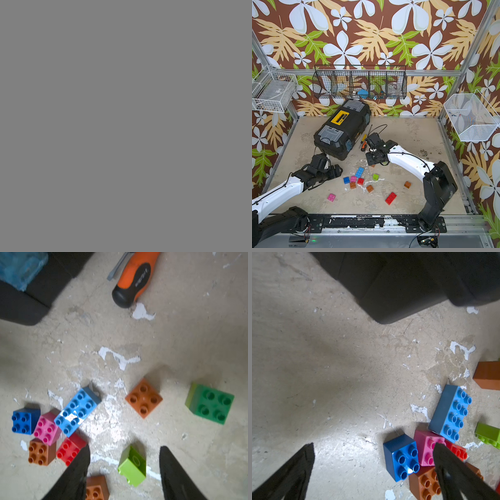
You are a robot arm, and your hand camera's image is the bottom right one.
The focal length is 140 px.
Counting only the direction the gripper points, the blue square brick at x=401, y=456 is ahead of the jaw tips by 28 millimetres.
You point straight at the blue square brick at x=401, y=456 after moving 26 millimetres to the right and 44 millimetres down.
